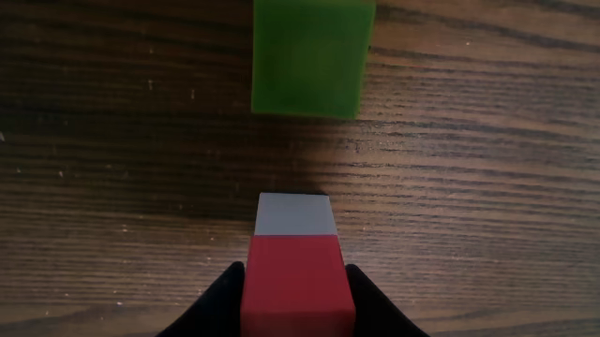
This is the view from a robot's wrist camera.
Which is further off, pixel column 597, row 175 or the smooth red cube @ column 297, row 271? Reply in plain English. Between pixel column 597, row 175 and the smooth red cube @ column 297, row 271, the more distant from the lens is pixel column 597, row 175.
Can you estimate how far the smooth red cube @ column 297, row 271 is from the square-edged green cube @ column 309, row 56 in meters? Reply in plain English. The distance from the square-edged green cube @ column 309, row 56 to the smooth red cube @ column 297, row 271 is 0.051 m.
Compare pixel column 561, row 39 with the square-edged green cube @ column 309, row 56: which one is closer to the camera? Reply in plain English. In the comparison between pixel column 561, row 39 and the square-edged green cube @ column 309, row 56, the closer to the camera is the square-edged green cube @ column 309, row 56.
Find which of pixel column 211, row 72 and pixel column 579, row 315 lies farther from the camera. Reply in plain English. Out of pixel column 211, row 72 and pixel column 579, row 315, the one further from the camera is pixel column 579, row 315.
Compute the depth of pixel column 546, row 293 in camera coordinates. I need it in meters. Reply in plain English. The camera depth at pixel column 546, row 293 is 0.141 m.
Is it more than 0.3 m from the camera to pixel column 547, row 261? no
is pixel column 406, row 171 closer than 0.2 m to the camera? yes
